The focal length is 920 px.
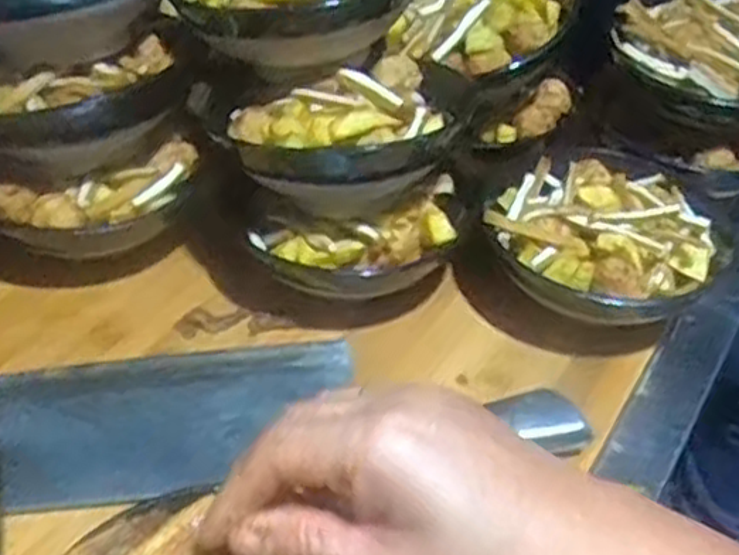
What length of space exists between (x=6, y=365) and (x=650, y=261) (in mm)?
318

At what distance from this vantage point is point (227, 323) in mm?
474

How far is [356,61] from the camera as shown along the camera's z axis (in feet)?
1.53

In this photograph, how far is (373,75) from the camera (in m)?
0.47

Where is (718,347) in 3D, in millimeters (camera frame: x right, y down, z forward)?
(192, 39, 502)

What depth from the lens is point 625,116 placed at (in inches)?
23.57

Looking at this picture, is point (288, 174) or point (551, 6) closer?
point (288, 174)

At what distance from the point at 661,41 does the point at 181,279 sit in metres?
0.32

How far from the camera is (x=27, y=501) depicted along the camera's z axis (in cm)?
39.1

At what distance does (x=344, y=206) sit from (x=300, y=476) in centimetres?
20.6

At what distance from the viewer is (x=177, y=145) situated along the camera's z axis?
0.51 meters

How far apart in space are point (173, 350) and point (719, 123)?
343 mm

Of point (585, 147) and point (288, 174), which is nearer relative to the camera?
point (288, 174)

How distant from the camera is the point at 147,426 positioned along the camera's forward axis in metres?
0.42

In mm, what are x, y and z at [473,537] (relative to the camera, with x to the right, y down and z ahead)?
(28, 70, 250)

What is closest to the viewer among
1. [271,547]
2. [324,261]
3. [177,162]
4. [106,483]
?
[271,547]

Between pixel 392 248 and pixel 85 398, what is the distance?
162 mm

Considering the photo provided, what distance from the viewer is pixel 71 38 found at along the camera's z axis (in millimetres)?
466

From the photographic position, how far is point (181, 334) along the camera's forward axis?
470 millimetres

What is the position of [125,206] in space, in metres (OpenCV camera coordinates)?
(-0.125, -0.037, 0.476)

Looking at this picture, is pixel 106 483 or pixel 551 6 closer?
pixel 106 483

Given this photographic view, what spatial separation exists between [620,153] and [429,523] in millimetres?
356

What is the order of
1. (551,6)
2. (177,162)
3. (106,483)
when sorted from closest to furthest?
(106,483) < (177,162) < (551,6)
